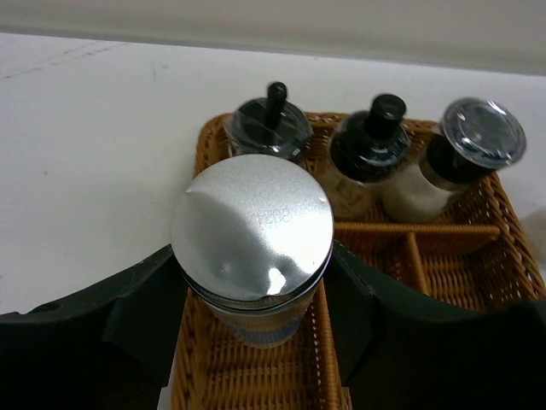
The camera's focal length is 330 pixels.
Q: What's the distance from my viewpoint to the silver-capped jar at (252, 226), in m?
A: 0.114 m.
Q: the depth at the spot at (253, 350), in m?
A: 0.278 m.
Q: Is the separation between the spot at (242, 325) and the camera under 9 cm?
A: No.
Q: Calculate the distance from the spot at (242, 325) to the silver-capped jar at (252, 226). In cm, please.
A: 4.3 cm.
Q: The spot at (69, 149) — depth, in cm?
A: 36.4 cm.
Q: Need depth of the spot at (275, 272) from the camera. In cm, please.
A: 10.8 cm.
